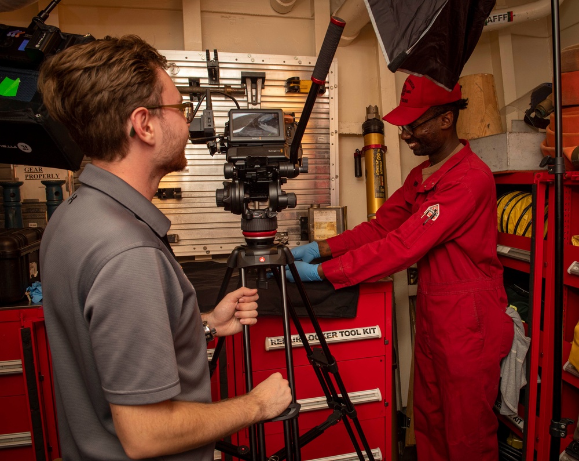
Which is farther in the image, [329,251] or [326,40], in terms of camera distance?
[329,251]

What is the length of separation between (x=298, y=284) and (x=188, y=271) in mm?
972

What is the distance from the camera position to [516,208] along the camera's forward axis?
1.91 m

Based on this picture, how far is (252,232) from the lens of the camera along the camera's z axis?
4.02 feet

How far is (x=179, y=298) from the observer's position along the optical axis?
765mm

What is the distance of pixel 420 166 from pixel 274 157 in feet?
3.51

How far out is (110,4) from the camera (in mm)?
2361

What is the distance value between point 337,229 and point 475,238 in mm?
755

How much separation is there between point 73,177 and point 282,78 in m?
1.35

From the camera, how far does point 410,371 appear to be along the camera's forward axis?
2.54 m

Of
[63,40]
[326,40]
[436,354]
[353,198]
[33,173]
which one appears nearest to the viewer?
[326,40]

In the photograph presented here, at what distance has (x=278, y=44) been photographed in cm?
257

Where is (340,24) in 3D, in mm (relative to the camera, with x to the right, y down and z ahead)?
(132, -539, 1025)

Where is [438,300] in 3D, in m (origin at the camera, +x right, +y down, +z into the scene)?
(0.64, 0.30, 1.70)

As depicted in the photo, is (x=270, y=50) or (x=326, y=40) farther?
(x=270, y=50)

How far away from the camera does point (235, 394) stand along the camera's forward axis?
5.43 feet

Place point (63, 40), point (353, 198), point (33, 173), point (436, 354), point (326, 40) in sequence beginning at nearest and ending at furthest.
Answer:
point (326, 40) < point (63, 40) < point (436, 354) < point (33, 173) < point (353, 198)

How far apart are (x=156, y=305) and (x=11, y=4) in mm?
1847

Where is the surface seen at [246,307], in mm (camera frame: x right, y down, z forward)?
(-129, 229, 1174)

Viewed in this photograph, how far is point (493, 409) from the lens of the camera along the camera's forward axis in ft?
6.16

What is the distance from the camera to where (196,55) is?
7.34ft

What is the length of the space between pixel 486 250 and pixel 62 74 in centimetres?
160
